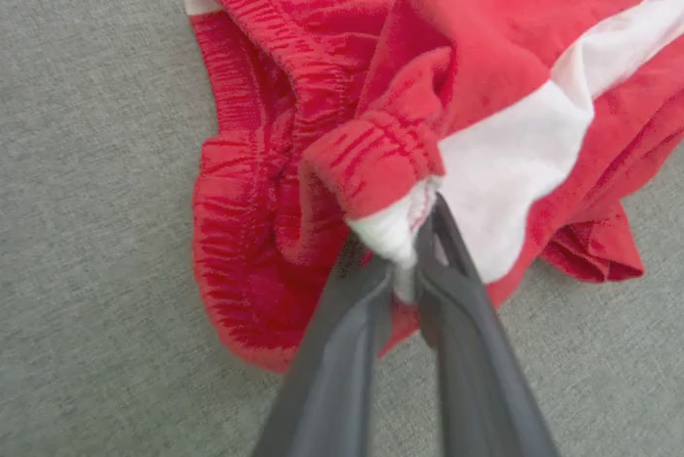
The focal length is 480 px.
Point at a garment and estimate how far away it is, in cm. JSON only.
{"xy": [506, 51], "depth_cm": 11.6}
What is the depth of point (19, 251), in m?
0.13
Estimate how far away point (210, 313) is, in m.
0.14
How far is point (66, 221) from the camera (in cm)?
14.0
